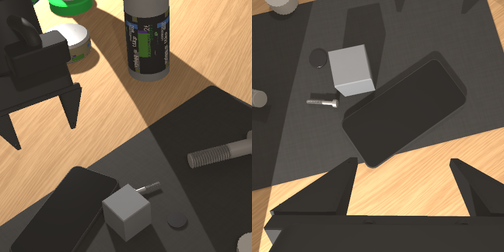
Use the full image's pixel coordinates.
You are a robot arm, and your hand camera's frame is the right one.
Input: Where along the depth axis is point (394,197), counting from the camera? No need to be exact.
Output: 0.19 m.
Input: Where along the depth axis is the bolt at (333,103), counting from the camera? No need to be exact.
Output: 0.19 m.
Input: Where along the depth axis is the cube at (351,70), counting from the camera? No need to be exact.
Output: 0.16 m.
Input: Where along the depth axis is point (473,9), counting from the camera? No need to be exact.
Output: 0.20 m.
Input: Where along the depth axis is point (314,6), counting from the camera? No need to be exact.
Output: 0.22 m.
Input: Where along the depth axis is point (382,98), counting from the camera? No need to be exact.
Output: 0.19 m.
